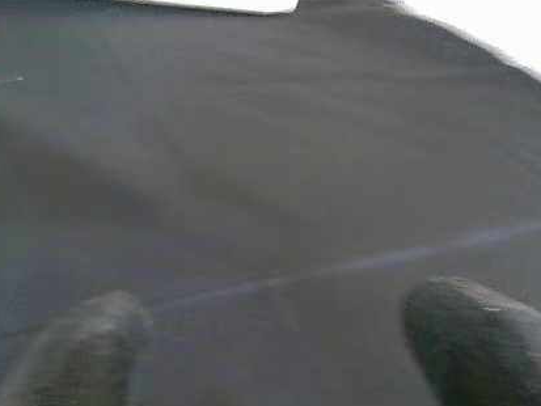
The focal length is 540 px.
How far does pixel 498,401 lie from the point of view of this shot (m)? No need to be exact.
~0.07m.
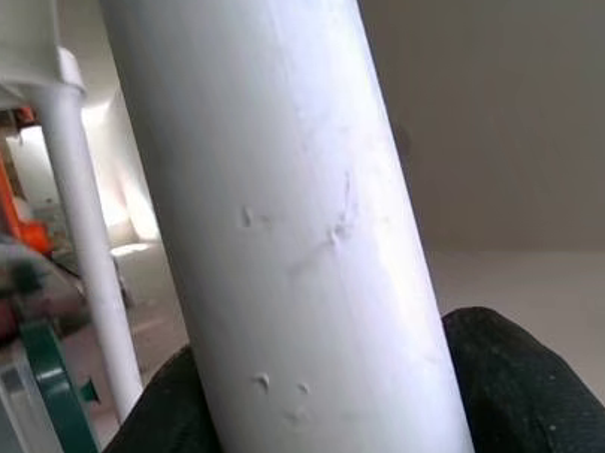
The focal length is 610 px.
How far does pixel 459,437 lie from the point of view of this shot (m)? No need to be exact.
~0.07m.
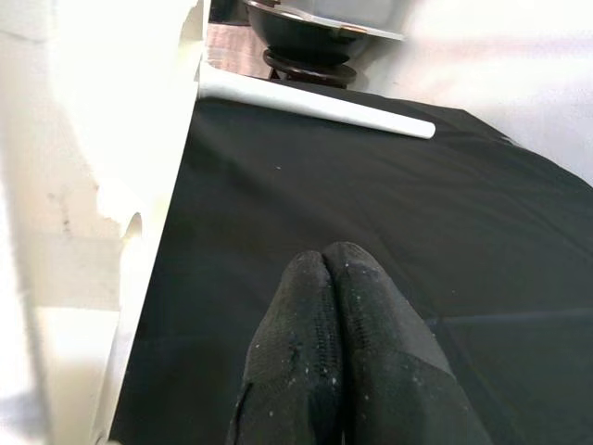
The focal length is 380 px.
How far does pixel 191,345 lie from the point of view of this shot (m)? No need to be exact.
~0.22m.
